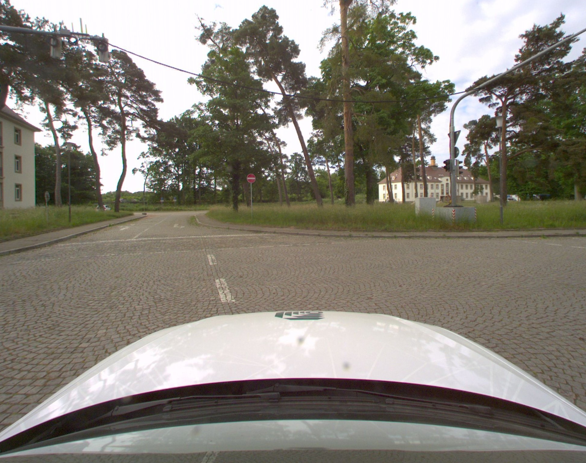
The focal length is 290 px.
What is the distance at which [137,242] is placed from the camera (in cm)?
1190

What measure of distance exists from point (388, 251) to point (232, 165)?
1680 centimetres

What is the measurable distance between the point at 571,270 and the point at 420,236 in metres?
6.65

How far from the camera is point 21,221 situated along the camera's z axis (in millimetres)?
15356

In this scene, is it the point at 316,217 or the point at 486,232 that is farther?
the point at 316,217

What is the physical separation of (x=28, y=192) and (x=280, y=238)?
44.3 metres

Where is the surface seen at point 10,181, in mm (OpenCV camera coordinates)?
(-34145, -5981, 35290)

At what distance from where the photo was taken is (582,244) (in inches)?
376

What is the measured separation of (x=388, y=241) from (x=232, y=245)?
5.79m

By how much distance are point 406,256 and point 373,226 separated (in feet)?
22.7

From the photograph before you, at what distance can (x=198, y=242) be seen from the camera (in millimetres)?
11687

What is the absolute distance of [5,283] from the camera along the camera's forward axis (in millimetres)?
5857

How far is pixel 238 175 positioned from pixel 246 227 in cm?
732

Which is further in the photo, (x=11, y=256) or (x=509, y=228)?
(x=509, y=228)

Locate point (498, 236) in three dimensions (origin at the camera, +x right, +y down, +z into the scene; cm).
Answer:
(854, 16, 1220)

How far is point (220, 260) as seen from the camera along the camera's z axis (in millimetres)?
7922

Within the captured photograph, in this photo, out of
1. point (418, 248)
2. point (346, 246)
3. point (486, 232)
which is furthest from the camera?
point (486, 232)

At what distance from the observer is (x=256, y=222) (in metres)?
18.6

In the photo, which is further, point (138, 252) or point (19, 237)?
point (19, 237)

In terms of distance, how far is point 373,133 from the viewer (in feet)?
52.4

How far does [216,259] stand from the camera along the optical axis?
26.7ft

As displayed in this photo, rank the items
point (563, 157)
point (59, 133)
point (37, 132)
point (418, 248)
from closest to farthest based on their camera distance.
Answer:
point (418, 248) < point (563, 157) < point (59, 133) < point (37, 132)

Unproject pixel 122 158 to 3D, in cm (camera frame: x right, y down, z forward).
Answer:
(-2039, -871, 3456)
